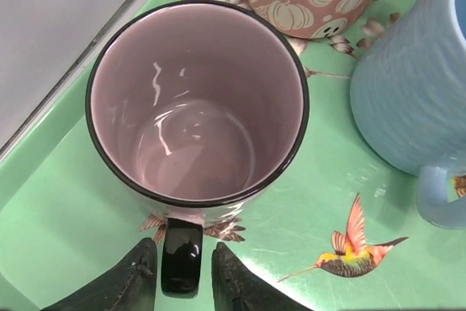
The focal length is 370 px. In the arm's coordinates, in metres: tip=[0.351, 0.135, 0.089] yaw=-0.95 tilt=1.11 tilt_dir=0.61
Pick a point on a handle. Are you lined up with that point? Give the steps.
Handle: pixel (178, 265)
Where the gripper would land if it went straight down: (182, 249)
Offset right in the picture ≈ -0.002 m
Offset up in the picture ≈ -0.007 m
Picture right, in the arm's axes = (cos(yaw), sin(yaw)) = (cos(-0.95), sin(-0.95)) = (0.582, -0.813)
Picture up, in the arm's axes = (-sin(yaw), cos(yaw)) = (0.813, 0.582)
Move = offset right × picture right + offset up × picture up = -0.002 × (0.582, -0.813) + (-0.007) × (0.813, 0.582) = (-0.007, -0.002) m
New position = tip + move = (0.351, 0.135) + (-0.007, -0.002) = (0.344, 0.133) m
Length of the move = √((-0.007)² + (-0.002)²) = 0.007 m
Lined up (within 0.02 m)? 0.007 < 0.02, so yes
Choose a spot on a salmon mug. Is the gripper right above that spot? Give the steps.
Salmon mug: pixel (198, 93)
Where the gripper would land if it went straight down: (182, 249)
Offset right in the picture ≈ 0.007 m
Offset up in the picture ≈ 0.071 m
Picture right, in the arm's axes = (cos(yaw), sin(yaw)) = (cos(-0.95), sin(-0.95)) = (0.582, -0.813)
Picture up, in the arm's axes = (-sin(yaw), cos(yaw)) = (0.813, 0.582)
Move = offset right × picture right + offset up × picture up = 0.007 × (0.582, -0.813) + 0.071 × (0.813, 0.582) = (0.062, 0.036) m
New position = tip + move = (0.351, 0.135) + (0.062, 0.036) = (0.413, 0.171) m
Length of the move = √(0.062² + 0.036²) = 0.072 m
Lined up (within 0.02 m)? 0.072 ≥ 0.02, so no
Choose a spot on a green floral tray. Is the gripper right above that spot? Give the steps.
Green floral tray: pixel (55, 221)
Where the gripper would land if it went straight down: (182, 249)
Offset right in the picture ≈ -0.078 m
Offset up in the picture ≈ 0.025 m
Picture right, in the arm's axes = (cos(yaw), sin(yaw)) = (cos(-0.95), sin(-0.95)) = (0.582, -0.813)
Picture up, in the arm's axes = (-sin(yaw), cos(yaw)) = (0.813, 0.582)
Move = offset right × picture right + offset up × picture up = -0.078 × (0.582, -0.813) + 0.025 × (0.813, 0.582) = (-0.025, 0.078) m
New position = tip + move = (0.351, 0.135) + (-0.025, 0.078) = (0.326, 0.213) m
Length of the move = √((-0.025)² + 0.078²) = 0.082 m
Lined up (within 0.02 m)? 0.082 ≥ 0.02, so no
